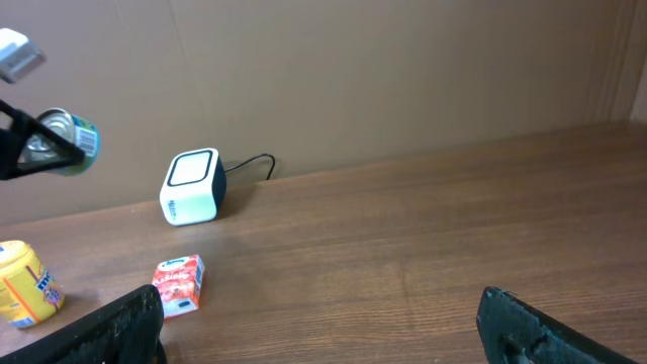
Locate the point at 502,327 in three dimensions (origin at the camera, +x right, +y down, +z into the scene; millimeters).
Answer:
(46, 37, 82)

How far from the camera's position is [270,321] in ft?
1.079

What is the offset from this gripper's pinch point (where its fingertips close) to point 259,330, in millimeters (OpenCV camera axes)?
(-60, 112, 226)

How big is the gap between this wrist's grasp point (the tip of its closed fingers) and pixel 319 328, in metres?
0.239

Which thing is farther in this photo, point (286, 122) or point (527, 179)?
point (286, 122)

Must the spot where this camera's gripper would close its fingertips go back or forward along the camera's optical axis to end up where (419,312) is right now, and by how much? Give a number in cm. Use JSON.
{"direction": "forward", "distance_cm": 21.0}

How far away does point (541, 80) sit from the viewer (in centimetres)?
57.6

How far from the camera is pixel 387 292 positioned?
333 millimetres

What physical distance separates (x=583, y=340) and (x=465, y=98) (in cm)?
59.7

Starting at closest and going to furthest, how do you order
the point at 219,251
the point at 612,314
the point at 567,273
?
the point at 612,314, the point at 567,273, the point at 219,251

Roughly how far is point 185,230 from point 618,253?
555mm

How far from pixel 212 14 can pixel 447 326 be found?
555mm

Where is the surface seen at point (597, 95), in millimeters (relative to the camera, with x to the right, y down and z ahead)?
(505, -156, 590)

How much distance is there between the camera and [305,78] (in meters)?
0.580

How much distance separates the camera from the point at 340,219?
472 millimetres

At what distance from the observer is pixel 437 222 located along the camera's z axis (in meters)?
0.421

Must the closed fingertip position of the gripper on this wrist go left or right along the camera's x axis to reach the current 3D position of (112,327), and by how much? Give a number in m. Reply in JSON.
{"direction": "left", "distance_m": 0.046}

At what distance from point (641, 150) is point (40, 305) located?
83.5 cm

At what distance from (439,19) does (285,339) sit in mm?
526

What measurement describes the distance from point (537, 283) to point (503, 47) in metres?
0.421

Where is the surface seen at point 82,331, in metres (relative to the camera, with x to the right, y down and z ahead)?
(-0.048, 0.030, 0.065)

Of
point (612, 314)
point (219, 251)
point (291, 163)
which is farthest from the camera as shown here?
point (291, 163)

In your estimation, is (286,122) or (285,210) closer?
(285,210)

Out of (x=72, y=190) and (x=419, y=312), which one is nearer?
(x=419, y=312)

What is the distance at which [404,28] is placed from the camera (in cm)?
54.3

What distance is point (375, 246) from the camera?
0.403 m

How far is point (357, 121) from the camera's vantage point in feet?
2.010
